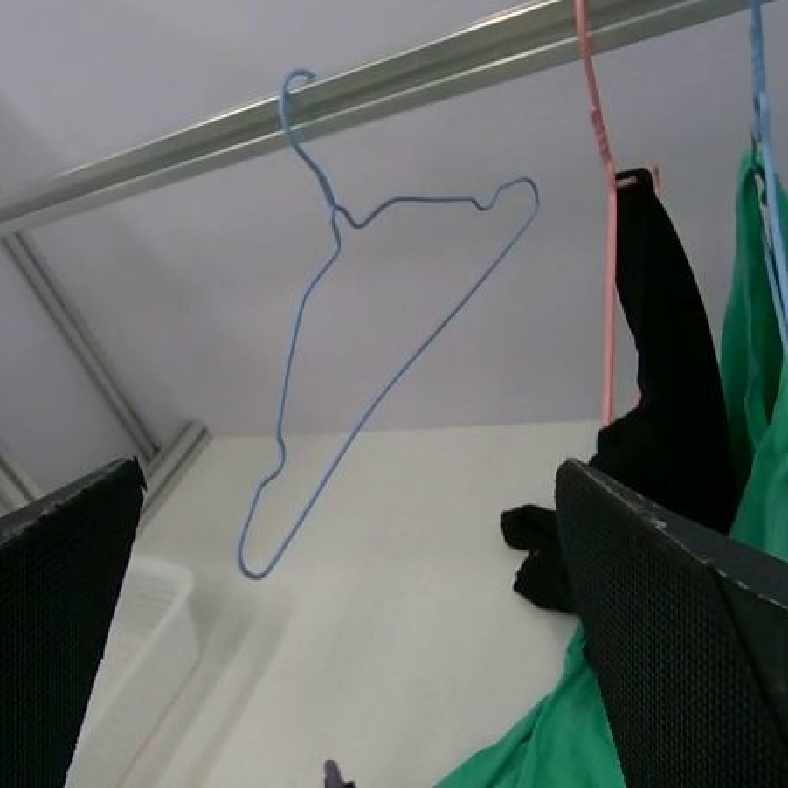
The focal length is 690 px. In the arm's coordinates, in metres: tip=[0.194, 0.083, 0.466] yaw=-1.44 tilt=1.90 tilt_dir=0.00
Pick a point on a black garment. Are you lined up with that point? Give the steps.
Black garment: at (668, 451)
Where the gripper would land if it went straight down: below the picture
Error right in the picture ≈ 0.145 m
Error up in the picture ≈ 0.255 m
Picture right, in the arm's axes = (cos(yaw), sin(yaw)) = (cos(-1.44), sin(-1.44)) = (0.130, -0.991)
Picture up, in the arm's axes = (-sin(yaw), cos(yaw)) = (0.991, 0.130)
Move = error right × picture right + error up × picture up = 0.145 × (0.130, -0.991) + 0.255 × (0.991, 0.130) = (0.272, -0.111) m
Goal = tip + move = (0.194, 0.083) + (0.272, -0.111) = (0.466, -0.028) m
Length of the move = √(0.272² + (-0.111)²) = 0.294 m
Lined up (within 0.02 m)? 0.294 ≥ 0.02, so no
